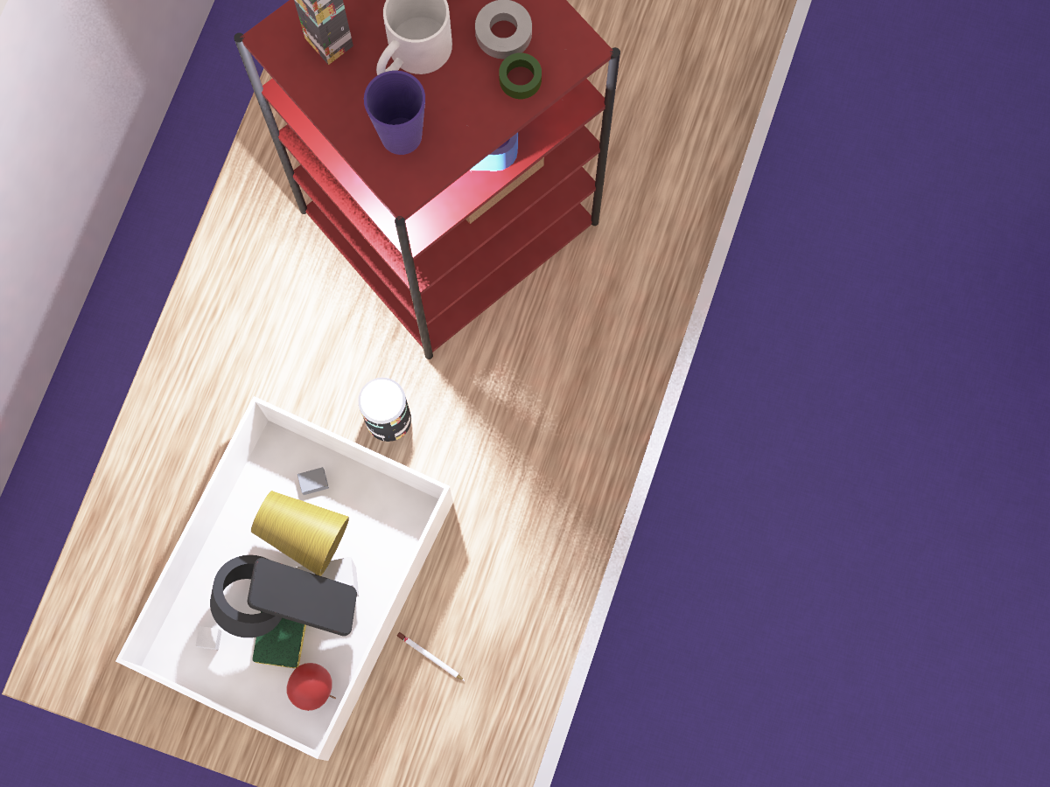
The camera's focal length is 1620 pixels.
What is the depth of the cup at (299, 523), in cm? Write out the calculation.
Actual size: about 7.5 cm
Edge pixels: (285, 553), (310, 503)
Apparent size = sqrt((310 - 285)^2 + (553 - 503)^2) = 56 px
Depth = focal length * actual size / apparent size = 1620 * 7.5 / 56 = 217.0 cm
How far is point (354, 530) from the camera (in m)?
2.31
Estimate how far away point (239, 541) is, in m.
2.31
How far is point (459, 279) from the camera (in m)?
2.25
